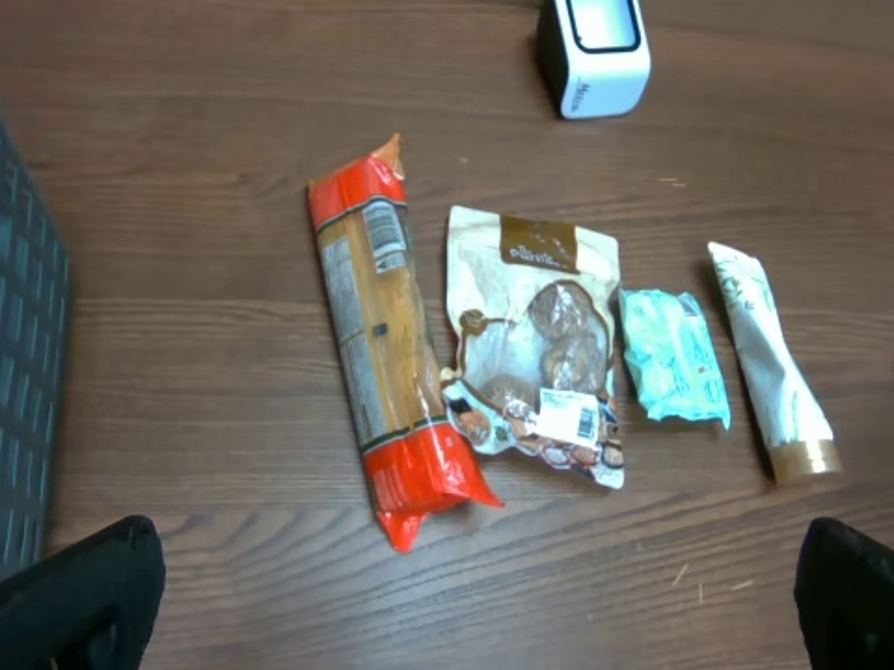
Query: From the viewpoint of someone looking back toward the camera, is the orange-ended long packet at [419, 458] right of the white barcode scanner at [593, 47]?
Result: Yes.
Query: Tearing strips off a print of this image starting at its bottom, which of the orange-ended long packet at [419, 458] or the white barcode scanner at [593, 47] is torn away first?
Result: The orange-ended long packet.
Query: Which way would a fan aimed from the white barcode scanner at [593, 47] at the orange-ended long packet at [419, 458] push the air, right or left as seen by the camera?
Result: Left.
